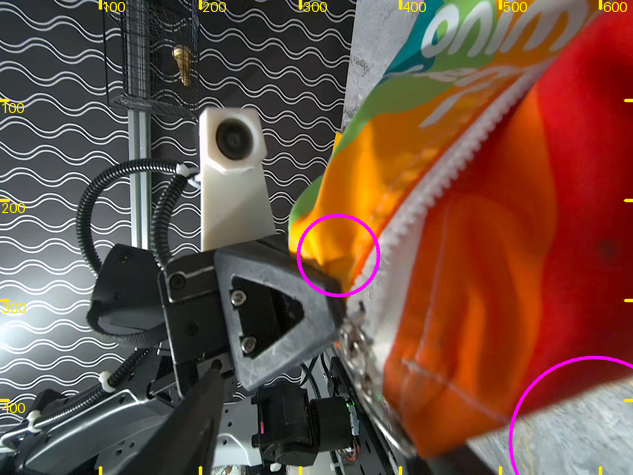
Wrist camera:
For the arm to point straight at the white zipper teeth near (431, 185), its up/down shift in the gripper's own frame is 6.6 centimetres up.
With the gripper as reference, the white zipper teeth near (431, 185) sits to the right.
